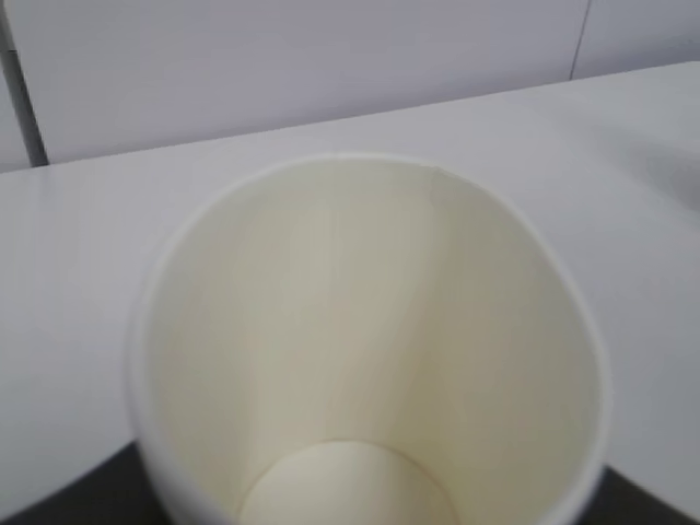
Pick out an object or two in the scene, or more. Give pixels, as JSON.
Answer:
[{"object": "empty cup", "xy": [361, 328]}]

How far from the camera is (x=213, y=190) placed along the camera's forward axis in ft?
0.88

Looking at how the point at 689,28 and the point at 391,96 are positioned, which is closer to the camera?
the point at 391,96

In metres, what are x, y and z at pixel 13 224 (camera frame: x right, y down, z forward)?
(-0.147, -0.009, 0.237)

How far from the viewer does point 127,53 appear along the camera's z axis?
280 millimetres

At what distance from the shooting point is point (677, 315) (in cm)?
20.0

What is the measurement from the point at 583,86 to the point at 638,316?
10.64 inches

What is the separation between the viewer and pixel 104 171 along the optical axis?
11.13 inches

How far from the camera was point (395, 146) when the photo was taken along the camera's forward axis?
1.041ft

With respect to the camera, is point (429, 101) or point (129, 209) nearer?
point (129, 209)

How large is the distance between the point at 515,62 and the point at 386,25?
0.12 meters

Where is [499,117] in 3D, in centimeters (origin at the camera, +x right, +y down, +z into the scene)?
(9.9, -8.5, 35.9)

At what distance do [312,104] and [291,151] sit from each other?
2.10 inches

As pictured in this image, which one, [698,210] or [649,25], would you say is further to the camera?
[649,25]

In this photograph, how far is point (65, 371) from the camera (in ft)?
0.56

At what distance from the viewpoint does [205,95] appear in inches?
12.24

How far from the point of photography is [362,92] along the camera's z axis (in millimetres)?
358

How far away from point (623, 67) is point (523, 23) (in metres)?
0.13
